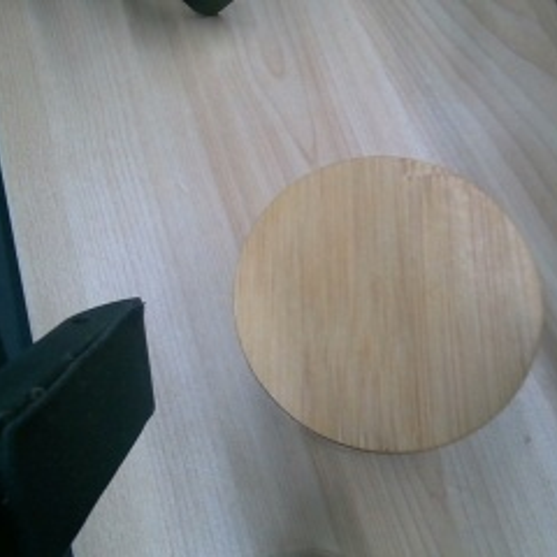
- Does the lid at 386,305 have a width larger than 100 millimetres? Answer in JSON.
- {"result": false}
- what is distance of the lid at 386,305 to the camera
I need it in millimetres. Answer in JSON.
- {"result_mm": 109}
